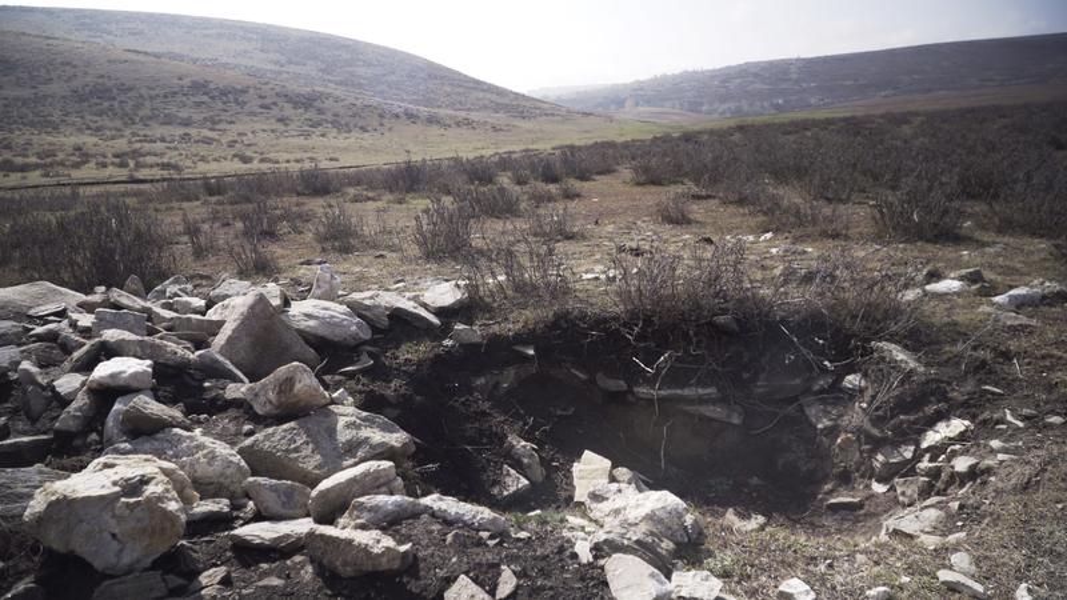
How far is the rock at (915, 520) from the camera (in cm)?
288.1
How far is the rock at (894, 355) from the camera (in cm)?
388.2
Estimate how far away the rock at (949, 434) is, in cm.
343.8
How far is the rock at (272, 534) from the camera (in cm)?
233.4
